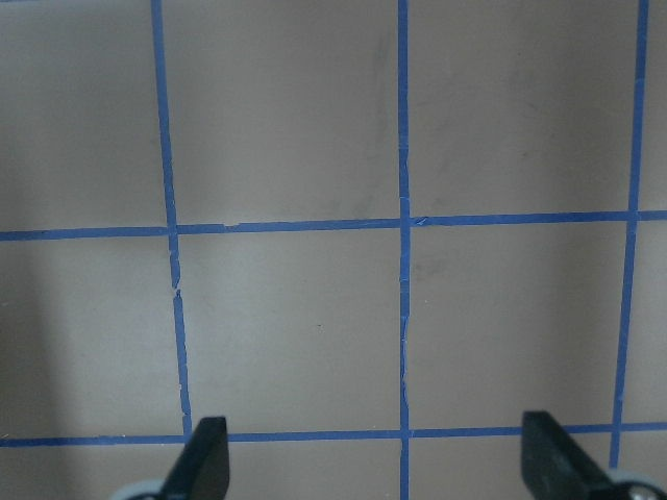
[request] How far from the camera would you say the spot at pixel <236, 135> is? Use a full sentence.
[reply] The spot at pixel <236, 135> is at a depth of 49.3 cm.
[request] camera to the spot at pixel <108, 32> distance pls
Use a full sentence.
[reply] The photo places the spot at pixel <108, 32> at a depth of 47.9 cm.
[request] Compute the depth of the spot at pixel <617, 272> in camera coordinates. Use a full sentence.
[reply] The distance between the lens and the spot at pixel <617, 272> is 51.0 cm.
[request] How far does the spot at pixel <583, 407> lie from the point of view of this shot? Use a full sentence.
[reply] The camera depth at the spot at pixel <583, 407> is 53.4 cm.
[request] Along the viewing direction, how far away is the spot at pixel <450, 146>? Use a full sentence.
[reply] The camera sees the spot at pixel <450, 146> at a depth of 49.2 cm.
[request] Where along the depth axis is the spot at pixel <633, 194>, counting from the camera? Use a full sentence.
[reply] The spot at pixel <633, 194> is at a depth of 49.8 cm.
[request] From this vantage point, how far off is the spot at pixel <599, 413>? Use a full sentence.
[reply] The camera is separated from the spot at pixel <599, 413> by 53.5 cm.
